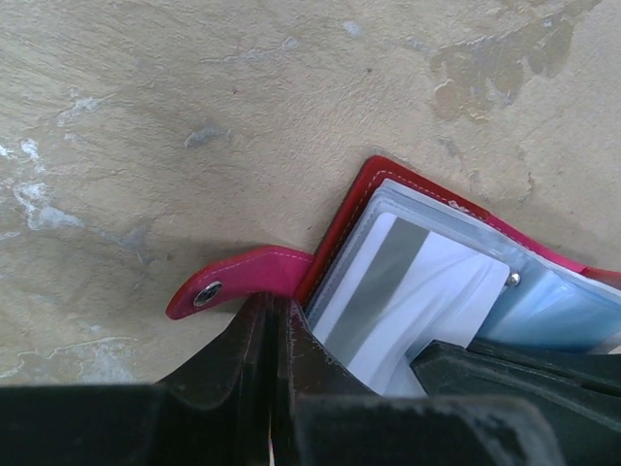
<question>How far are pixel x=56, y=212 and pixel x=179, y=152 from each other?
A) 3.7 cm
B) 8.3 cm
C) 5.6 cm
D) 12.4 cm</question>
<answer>A)</answer>
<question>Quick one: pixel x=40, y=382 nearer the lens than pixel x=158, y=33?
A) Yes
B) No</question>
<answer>B)</answer>
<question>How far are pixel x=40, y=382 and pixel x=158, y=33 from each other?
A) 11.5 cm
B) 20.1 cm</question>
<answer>A)</answer>
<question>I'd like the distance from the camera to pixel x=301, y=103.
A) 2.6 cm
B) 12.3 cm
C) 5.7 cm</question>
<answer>B)</answer>
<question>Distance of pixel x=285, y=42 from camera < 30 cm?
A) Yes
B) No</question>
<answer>A)</answer>
